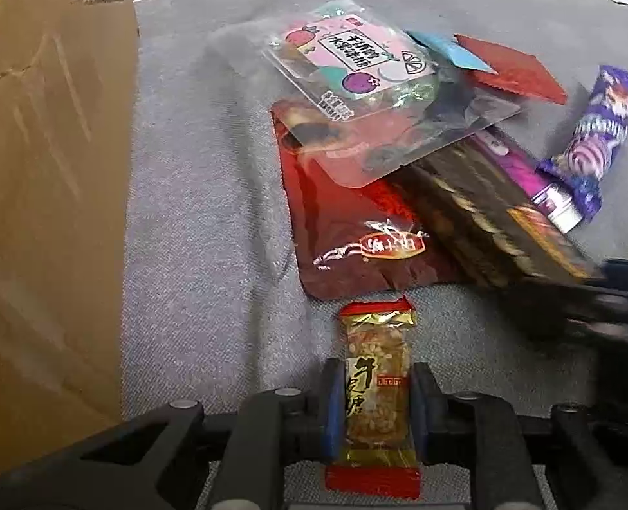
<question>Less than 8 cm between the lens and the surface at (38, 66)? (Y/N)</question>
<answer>N</answer>
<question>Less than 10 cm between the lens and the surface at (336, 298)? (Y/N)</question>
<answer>N</answer>
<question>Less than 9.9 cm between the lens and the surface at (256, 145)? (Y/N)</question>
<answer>N</answer>
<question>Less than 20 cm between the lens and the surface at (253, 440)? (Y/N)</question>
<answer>Y</answer>
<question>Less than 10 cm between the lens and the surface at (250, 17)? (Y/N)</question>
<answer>N</answer>
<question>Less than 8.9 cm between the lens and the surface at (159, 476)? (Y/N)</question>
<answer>Y</answer>
